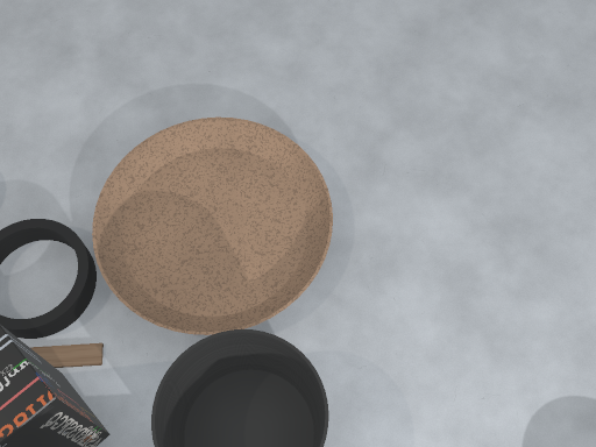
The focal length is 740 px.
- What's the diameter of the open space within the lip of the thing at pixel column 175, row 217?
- About 187 mm
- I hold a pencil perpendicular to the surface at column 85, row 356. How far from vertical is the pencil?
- About 0 degrees
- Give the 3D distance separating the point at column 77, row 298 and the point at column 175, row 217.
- About 103 mm
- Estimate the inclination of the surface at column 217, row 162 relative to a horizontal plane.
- About 0 degrees
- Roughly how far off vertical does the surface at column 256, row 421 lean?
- About 90 degrees
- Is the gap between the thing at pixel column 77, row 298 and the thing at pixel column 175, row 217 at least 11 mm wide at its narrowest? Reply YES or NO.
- NO
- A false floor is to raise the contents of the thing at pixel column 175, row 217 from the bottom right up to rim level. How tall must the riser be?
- About 17 mm
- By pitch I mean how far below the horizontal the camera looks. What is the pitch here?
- About 65 degrees
